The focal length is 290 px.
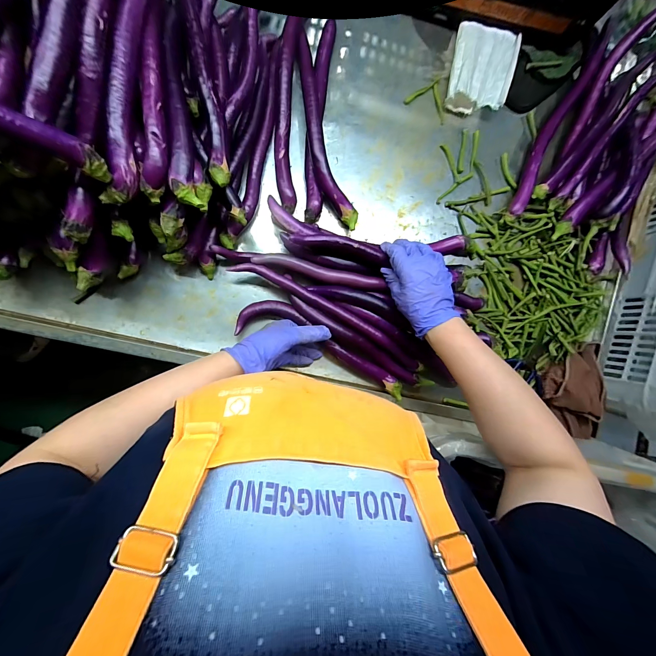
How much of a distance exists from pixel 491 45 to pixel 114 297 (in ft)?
2.667

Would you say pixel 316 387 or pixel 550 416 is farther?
pixel 550 416

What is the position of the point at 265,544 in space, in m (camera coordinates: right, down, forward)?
(-0.035, 0.119, 0.161)

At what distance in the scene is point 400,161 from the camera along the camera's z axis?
551 millimetres

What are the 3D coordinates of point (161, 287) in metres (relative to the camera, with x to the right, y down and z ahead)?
(-0.276, -0.067, 0.486)

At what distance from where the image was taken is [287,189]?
0.476 meters

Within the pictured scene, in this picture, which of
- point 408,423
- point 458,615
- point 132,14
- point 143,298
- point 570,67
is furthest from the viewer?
point 570,67

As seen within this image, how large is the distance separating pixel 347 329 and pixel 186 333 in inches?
10.53

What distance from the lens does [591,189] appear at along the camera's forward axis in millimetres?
564

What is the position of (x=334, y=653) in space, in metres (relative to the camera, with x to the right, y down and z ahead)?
(0.003, 0.138, 0.124)

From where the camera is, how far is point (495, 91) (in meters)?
0.540

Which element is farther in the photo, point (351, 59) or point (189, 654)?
point (351, 59)

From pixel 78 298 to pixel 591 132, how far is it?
0.979m

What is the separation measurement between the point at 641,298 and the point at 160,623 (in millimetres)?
934

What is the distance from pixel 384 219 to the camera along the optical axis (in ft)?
1.746

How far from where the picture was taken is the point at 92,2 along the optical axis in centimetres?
29.6

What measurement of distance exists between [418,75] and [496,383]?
57.1 centimetres

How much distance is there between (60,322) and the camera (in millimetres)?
463

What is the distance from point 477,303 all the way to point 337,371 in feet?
0.930

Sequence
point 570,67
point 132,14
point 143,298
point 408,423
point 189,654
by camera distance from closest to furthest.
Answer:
point 189,654
point 408,423
point 132,14
point 143,298
point 570,67

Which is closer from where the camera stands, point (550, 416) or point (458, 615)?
point (458, 615)

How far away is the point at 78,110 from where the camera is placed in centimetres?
32.1

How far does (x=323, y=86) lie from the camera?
0.508m
